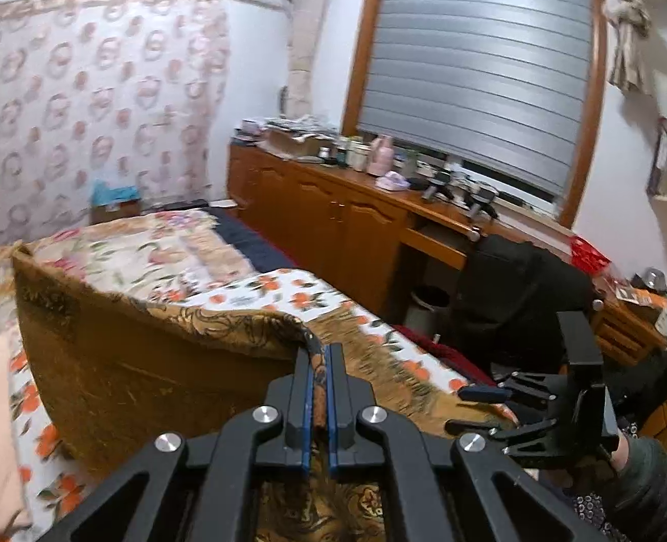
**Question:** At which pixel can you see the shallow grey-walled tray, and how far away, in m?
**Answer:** I can't tell, because I don't see any shallow grey-walled tray.

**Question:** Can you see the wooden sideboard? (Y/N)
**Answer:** Y

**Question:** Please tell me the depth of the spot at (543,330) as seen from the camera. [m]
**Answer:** approx. 0.67 m

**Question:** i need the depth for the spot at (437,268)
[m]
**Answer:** approx. 1.63 m

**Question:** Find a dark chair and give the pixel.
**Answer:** (519,290)

